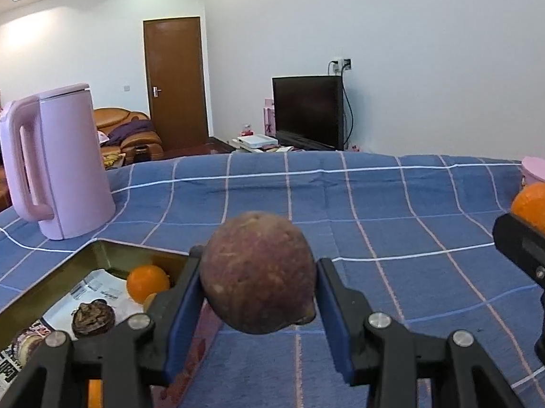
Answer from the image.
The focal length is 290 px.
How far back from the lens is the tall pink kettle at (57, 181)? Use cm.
33.0 centimeters

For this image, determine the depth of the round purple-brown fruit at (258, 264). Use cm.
9.2 centimeters

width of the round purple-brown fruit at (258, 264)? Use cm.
4.1 centimeters

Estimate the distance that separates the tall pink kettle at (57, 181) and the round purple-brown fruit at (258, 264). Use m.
0.367 meters

